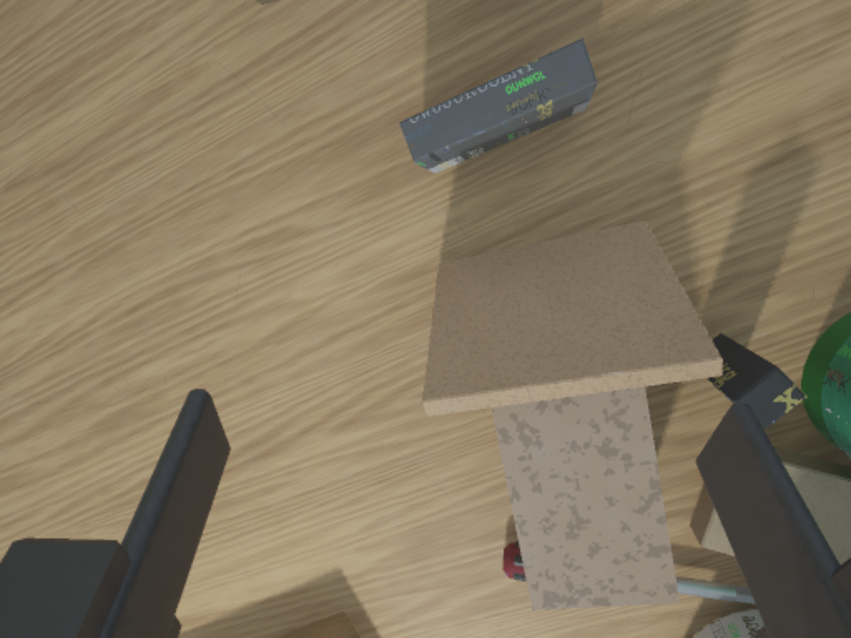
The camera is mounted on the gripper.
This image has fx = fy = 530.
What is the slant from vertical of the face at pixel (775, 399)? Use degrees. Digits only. 90
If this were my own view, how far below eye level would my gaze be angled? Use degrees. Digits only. 75
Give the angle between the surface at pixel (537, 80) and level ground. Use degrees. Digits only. 0
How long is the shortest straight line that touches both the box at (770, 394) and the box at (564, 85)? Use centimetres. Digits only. 10.1
